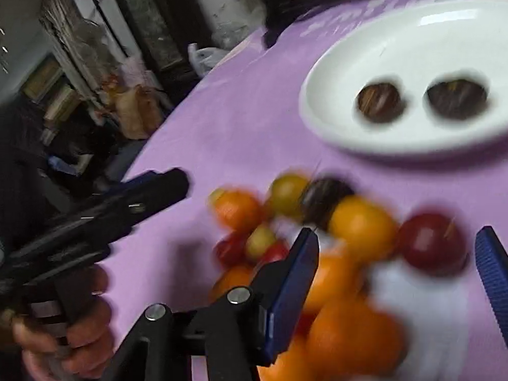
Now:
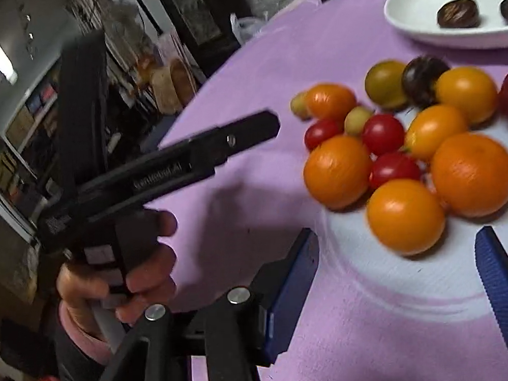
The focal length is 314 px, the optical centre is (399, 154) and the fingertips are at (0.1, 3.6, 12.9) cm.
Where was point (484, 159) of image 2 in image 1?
[361, 335]
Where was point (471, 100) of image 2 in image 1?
[365, 244]
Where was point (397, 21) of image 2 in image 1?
[310, 112]
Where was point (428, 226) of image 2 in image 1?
out of view
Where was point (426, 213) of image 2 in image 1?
[304, 379]
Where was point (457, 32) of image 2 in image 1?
[370, 137]
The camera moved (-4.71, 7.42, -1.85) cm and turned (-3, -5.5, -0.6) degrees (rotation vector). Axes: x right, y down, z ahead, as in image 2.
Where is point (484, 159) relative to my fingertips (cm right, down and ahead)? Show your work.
Match in image 1: (361, 335)
Lens distortion: too large to triangulate
Depth by eye ≈ 14.4 cm
Right of the camera = (x − centre x) × depth / focal length = (484 − 399) × 14.4 / 314 = 3.9 cm
Down from the camera = (y − centre y) × depth / focal length = (159 − 154) × 14.4 / 314 = 0.2 cm
From the fingertips = (right, down, depth) − fingertips = (3.9, 0.2, 14.4) − (0.1, 3.6, 12.9) = (3.8, -3.4, 1.5) cm
Would closing now pinch that exact spot? no
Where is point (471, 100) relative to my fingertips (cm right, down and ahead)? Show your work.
Match in image 1: (365, 244)
Lens distortion: small
With the camera's turn undone = (365, 244) rotated by (3, 5.5, 0.6) degrees = (395, 226)
Parallax in y = 226 − 100 = 126 px
Pixels from centre = 226 − 154 = 72 px
Depth = (focal length × move down − pixels from centre × move ahead) / parallax = (314 × 7.42 − 72 × (-1.85)) / 126 = (2329.88 − (-133.2)) / 126 = 2463.08 / 126 = 19.5 cm
Right of the camera = (x − centre x) × depth / focal length = (471 − 399) × 19.5 / 314 = 4.5 cm
Down from the camera = (y − centre y) × depth / focal length = (100 − 154) × 19.5 / 314 = -3.4 cm
From the fingertips = (right, down, depth) − fingertips = (4.5, -3.4, 19.5) − (0.1, 3.6, 12.9) = (4.4, -7.0, 6.6) cm
Would closing now pinch that exact spot? no
